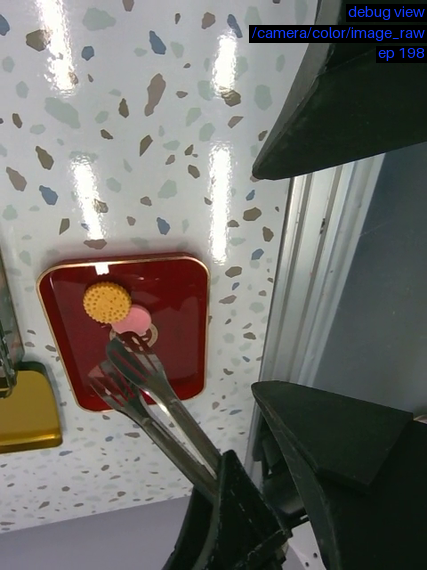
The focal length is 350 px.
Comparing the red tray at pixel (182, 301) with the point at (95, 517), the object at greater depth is the point at (95, 517).
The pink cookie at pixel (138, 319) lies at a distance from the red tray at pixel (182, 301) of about 2 inches.
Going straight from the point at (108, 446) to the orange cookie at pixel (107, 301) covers 13 inches.
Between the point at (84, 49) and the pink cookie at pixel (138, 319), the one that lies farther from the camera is the pink cookie at pixel (138, 319).
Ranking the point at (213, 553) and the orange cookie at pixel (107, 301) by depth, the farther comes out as the orange cookie at pixel (107, 301).
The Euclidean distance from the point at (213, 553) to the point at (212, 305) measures 9 inches.
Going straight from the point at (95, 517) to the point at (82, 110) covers 32 inches.
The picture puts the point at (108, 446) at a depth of 22 inches.
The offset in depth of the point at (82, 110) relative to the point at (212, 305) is -6 inches.
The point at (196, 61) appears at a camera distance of 10 inches.
